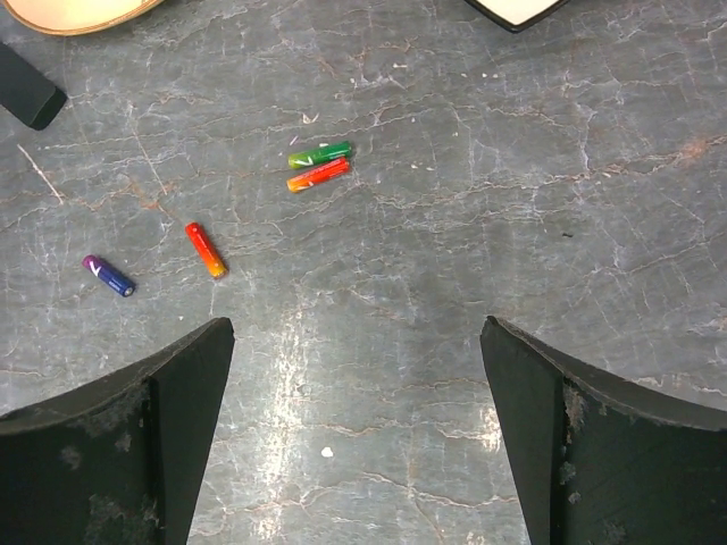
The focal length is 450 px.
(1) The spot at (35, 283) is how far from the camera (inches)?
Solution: Approximately 13in.
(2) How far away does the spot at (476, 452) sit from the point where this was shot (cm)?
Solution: Depth: 27cm.
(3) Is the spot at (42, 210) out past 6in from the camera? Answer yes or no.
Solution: yes
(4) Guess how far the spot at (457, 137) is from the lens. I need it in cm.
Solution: Around 29cm.
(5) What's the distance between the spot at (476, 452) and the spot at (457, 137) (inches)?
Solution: Best guess: 8in.
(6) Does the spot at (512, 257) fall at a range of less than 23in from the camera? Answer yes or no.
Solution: yes
